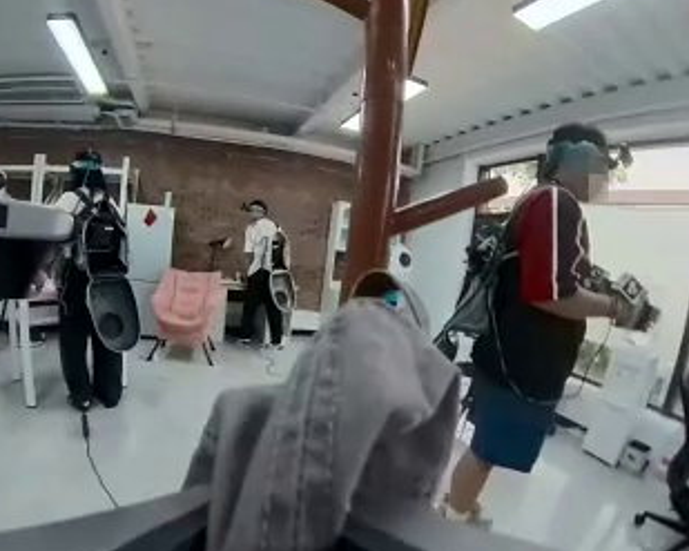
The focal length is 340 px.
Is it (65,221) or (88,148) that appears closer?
(65,221)

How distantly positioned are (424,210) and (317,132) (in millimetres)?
4678

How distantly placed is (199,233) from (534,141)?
4064 mm

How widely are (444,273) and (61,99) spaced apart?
5148 millimetres

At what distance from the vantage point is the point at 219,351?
336.7cm

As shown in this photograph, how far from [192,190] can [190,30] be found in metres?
2.100

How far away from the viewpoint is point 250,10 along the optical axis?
2142mm

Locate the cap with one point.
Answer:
(319, 438)

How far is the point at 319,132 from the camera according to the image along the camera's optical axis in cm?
452.5

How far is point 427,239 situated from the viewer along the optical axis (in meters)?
4.938

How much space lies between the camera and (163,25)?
2199mm

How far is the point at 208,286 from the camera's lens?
10.932 ft

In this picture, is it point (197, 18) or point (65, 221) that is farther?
point (197, 18)

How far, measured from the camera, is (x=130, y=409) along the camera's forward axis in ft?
5.974

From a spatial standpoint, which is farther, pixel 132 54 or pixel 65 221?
pixel 132 54

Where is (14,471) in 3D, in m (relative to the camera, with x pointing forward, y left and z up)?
(0.950, 1.541, -0.927)

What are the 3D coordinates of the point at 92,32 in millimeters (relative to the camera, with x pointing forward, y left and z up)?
(2055, 1977, 2168)

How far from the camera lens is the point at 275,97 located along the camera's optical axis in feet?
12.000
